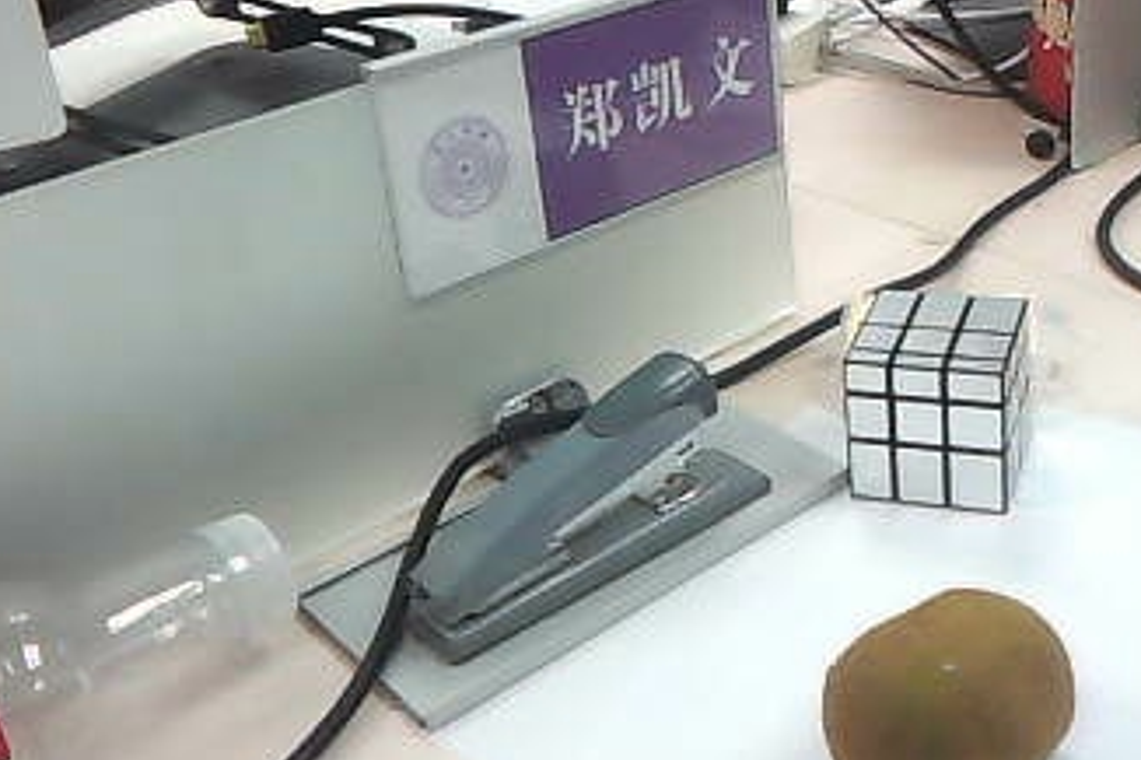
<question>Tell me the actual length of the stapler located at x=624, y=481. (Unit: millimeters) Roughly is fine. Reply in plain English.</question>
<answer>The span of the stapler located at x=624, y=481 along its longest direction is 112 mm.</answer>
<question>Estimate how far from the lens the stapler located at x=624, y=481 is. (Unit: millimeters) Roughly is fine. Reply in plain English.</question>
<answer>The camera sees the stapler located at x=624, y=481 at a depth of 535 mm.</answer>
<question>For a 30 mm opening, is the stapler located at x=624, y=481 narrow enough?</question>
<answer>No.</answer>
